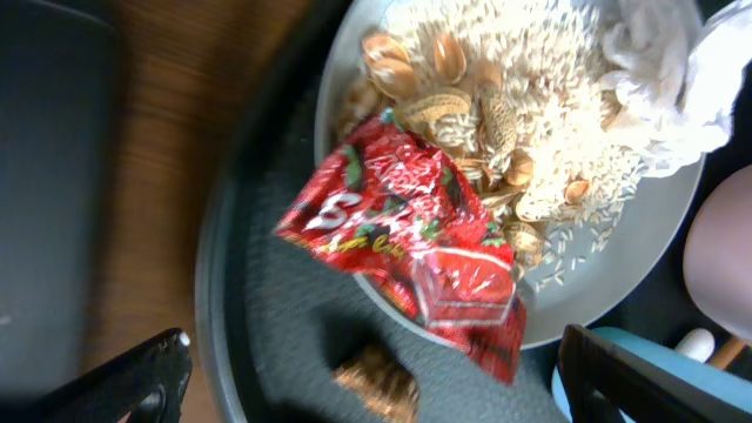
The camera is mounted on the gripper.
The red wrapper at (388, 217) needs to end up where the white plate at (606, 276) is; how far left/right, up/down and forward/back should it go by the camera's axes? Use m. Positive means right and down and forward. Return JSON.
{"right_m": 0.114, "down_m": 0.031, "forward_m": 0.060}

In terms of width, is the red wrapper larger than 0.03 meters? Return JSON.
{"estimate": true}

